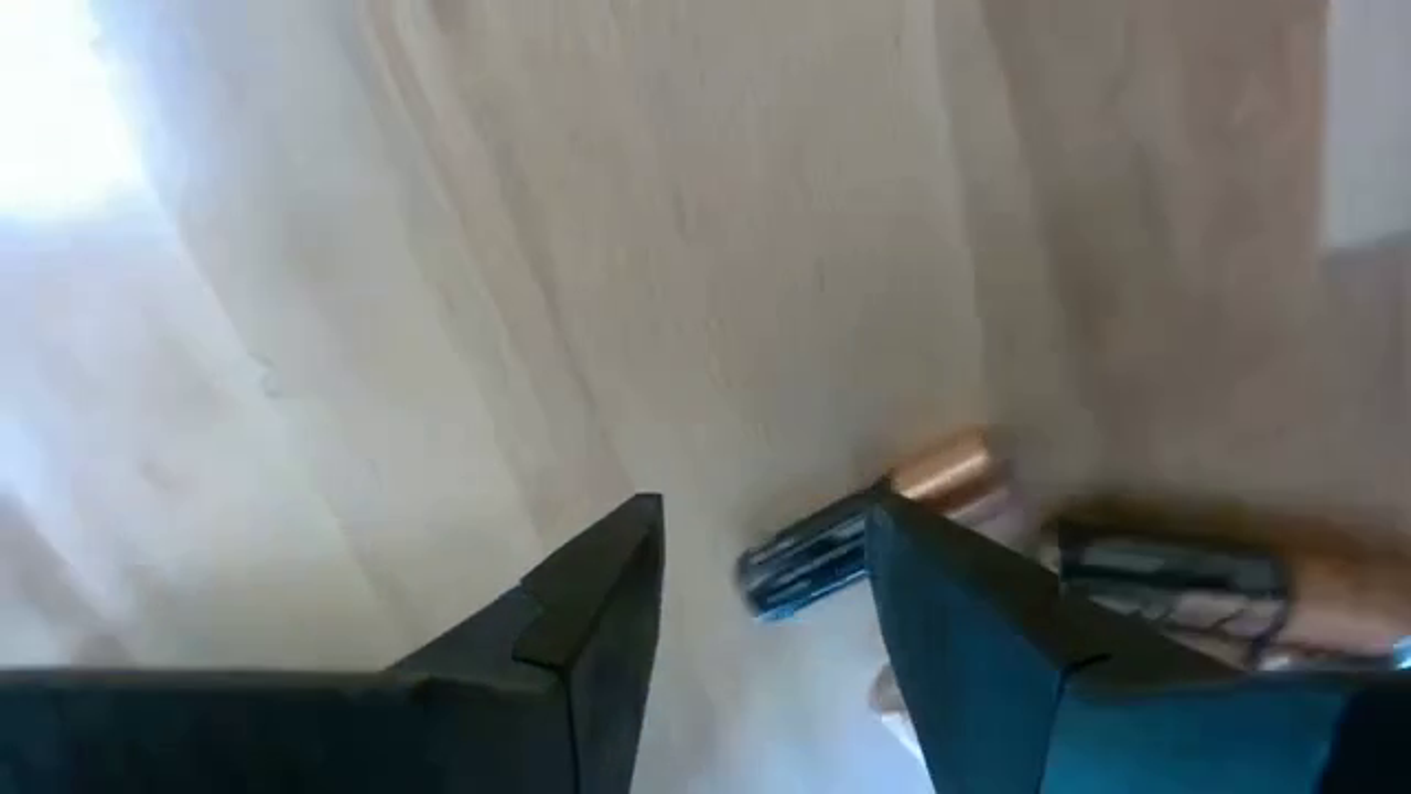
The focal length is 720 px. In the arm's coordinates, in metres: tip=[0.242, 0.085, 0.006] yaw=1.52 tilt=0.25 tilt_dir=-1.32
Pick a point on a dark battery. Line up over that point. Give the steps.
Dark battery: pixel (777, 578)
Going straight down, the gripper lands at: (793, 468)
Error right in the image ≈ -0.002 m
Error up in the image ≈ -0.020 m
Image right, in the arm's axes = (cos(yaw), sin(yaw)) = (cos(1.52), sin(1.52)) = (0.051, 0.999)
Image up, in the arm's axes = (-sin(yaw), cos(yaw)) = (-0.999, 0.051)
Move = error right × image right + error up × image up = -0.002 × (0.051, 0.999) + (-0.020) × (-0.999, 0.051) = (0.020, -0.003) m
Target = tip + move = (0.242, 0.085) + (0.020, -0.003) = (0.262, 0.082) m
Length of the move = √(0.020² + (-0.003)²) = 0.02022 m
Lined up to begin with (within 0.02 m)? 0.02022 ≥ 0.02, so no
